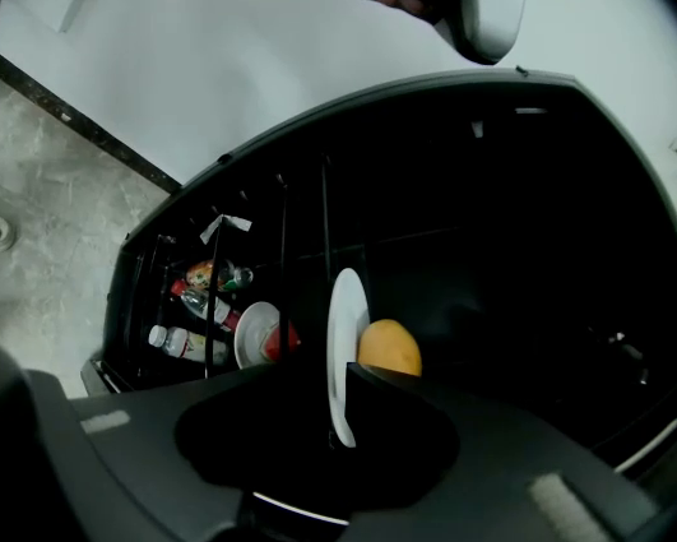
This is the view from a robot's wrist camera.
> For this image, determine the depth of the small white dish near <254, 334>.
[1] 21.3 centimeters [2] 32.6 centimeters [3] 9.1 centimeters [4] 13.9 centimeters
2
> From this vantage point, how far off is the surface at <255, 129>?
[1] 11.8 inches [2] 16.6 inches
2
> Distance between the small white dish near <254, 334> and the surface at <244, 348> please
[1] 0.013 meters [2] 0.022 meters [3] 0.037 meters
3
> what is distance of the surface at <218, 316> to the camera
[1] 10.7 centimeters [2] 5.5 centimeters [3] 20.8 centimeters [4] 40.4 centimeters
4
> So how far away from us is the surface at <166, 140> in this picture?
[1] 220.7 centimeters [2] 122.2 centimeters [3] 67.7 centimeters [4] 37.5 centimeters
4
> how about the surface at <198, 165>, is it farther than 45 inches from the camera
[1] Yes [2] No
2
